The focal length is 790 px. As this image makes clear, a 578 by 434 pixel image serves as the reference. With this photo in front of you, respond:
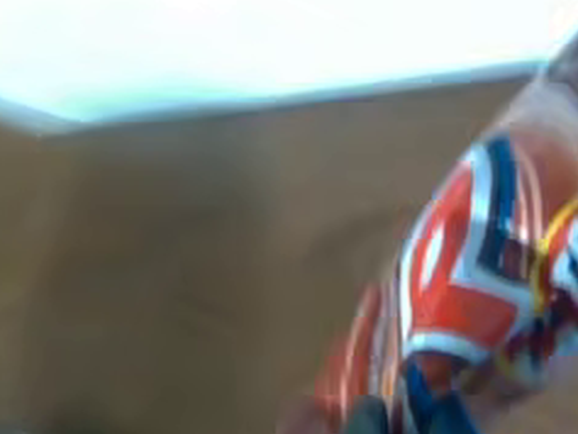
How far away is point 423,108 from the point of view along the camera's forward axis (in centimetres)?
38.9

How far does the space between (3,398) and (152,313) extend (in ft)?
0.719

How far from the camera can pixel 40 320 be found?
0.674 metres

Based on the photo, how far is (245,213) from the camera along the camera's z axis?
487 mm

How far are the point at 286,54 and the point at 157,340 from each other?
0.703ft

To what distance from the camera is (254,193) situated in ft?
1.593

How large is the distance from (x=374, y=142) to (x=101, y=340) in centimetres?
27.6

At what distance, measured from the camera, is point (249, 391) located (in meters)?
0.439

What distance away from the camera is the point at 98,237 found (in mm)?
633

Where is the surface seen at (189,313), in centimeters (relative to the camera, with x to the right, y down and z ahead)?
(-6.0, 5.9, 50.7)

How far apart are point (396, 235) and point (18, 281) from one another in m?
0.456

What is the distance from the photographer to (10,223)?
785 mm

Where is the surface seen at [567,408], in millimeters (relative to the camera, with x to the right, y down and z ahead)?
(104, 72, 290)

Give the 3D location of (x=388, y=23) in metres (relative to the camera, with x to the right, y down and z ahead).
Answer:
(0.045, -0.087, 0.349)

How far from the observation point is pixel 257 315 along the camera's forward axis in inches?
17.81

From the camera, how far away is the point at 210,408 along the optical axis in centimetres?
46.3
